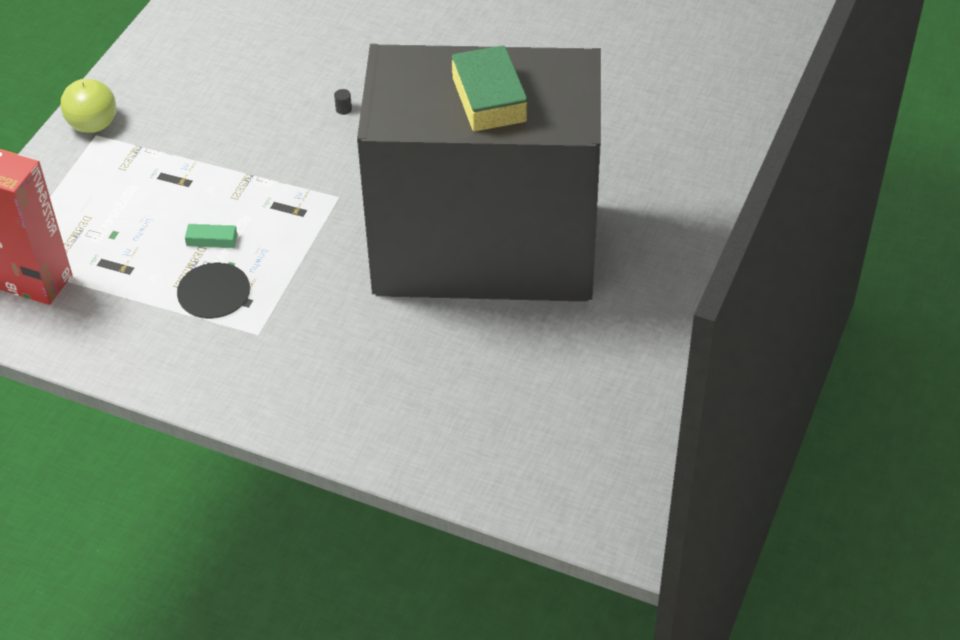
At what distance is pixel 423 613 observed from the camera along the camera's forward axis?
9.335 ft

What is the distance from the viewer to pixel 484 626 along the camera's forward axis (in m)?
2.83

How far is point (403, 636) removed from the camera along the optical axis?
2817 millimetres

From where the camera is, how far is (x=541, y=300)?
2230mm

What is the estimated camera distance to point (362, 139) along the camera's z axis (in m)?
2.03

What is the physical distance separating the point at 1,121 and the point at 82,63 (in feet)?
0.78

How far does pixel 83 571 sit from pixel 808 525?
49.51 inches

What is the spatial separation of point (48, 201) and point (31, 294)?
145mm

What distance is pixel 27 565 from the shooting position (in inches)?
114.92

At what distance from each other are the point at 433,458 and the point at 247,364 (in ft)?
0.93

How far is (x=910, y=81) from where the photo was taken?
3698 millimetres

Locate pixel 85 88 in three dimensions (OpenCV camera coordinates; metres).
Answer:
(-0.562, -0.330, 2.409)

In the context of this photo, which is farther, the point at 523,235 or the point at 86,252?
the point at 86,252

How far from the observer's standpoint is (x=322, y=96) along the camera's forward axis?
249.8 cm

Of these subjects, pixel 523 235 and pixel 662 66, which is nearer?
pixel 523 235

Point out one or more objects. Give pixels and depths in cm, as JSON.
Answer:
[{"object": "block", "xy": [211, 235], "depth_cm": 229.1}, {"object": "sponge", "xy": [489, 88], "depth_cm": 202.8}]

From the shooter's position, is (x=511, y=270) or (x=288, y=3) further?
(x=288, y=3)

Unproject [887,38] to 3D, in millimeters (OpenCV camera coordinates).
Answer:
(559, -386, 2319)
